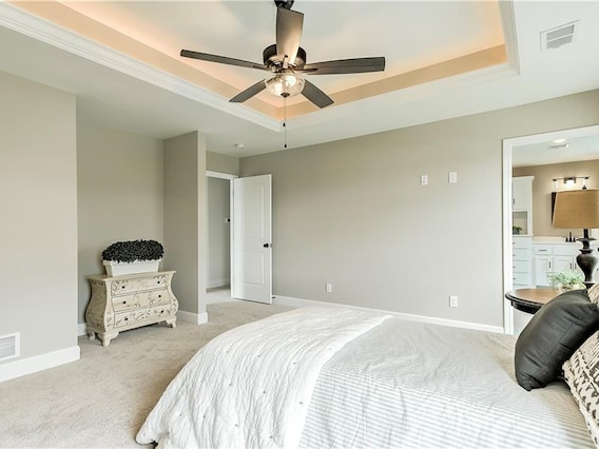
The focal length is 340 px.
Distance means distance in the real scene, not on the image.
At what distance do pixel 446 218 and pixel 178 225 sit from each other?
332cm

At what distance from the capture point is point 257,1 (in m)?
2.35

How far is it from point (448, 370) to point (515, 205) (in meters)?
6.13

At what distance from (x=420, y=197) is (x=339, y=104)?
145cm

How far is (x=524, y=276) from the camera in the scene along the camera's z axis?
566 cm

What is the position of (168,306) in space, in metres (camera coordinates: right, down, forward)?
(-1.55, 0.96, 4.00)

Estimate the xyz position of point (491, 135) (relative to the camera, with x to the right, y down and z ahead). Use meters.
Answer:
(2.04, -0.94, 3.54)

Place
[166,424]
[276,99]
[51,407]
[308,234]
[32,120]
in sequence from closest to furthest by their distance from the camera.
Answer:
1. [166,424]
2. [51,407]
3. [32,120]
4. [276,99]
5. [308,234]

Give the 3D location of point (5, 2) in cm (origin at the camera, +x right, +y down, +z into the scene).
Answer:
(-175, -132, 204)

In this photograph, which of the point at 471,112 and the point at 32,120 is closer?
the point at 32,120

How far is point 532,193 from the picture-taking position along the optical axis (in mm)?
6216

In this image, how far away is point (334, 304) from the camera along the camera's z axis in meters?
4.72

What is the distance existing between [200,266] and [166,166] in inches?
58.4

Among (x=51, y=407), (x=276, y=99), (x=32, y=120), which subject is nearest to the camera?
(x=51, y=407)

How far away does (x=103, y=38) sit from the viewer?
8.74ft

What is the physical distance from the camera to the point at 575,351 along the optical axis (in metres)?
1.15

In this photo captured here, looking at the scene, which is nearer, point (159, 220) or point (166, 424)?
point (166, 424)

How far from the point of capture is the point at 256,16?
253cm

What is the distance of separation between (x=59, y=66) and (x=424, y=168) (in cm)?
362

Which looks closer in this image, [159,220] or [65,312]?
[65,312]

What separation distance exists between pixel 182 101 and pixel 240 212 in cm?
257

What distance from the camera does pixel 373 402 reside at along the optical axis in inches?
48.3

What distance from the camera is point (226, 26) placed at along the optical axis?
8.81ft
